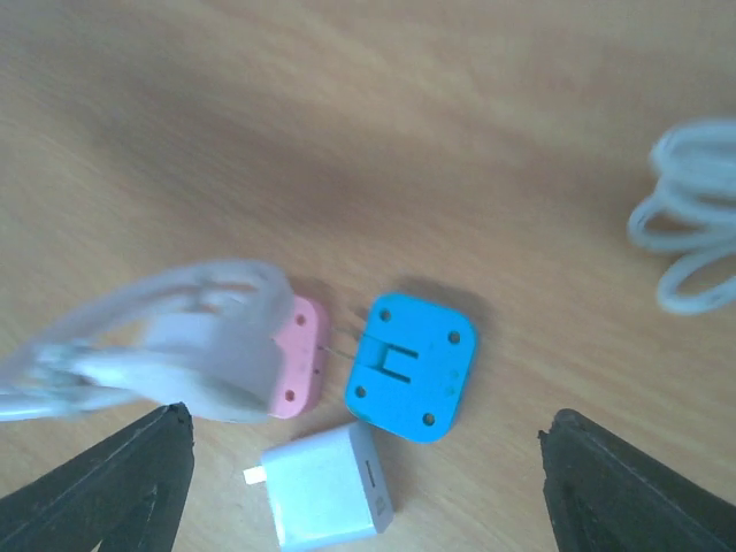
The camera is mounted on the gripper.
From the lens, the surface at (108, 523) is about 7 centimeters away.
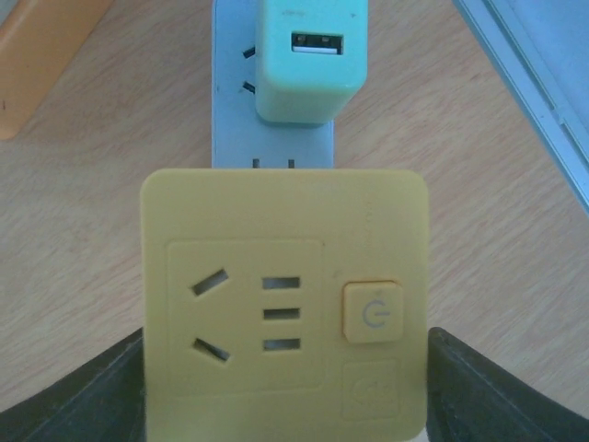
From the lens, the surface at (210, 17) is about 15 centimeters away.
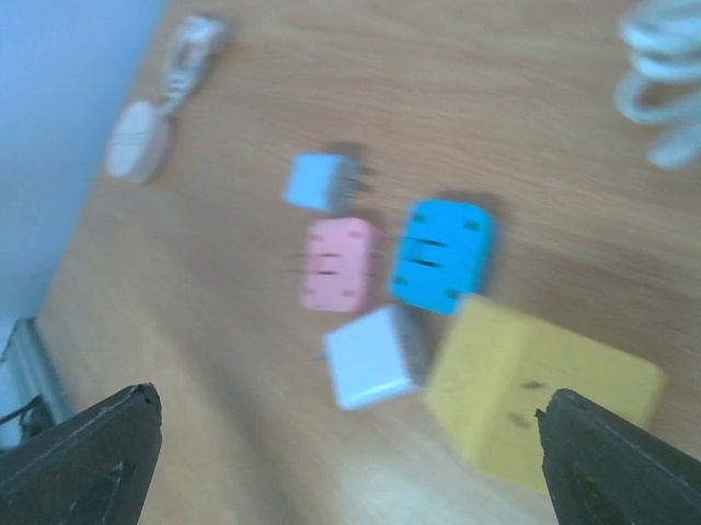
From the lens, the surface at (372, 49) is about 34 centimeters away.
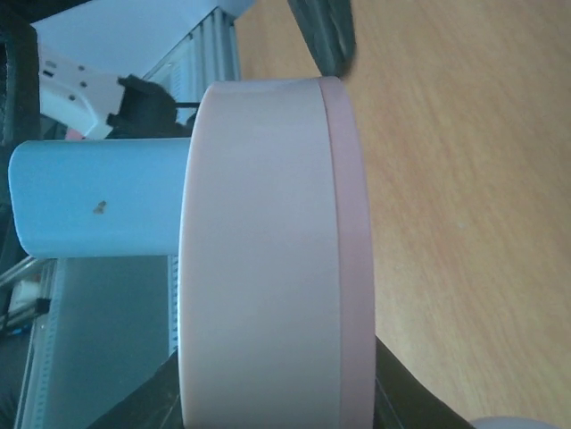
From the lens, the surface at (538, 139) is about 26 centimeters away.
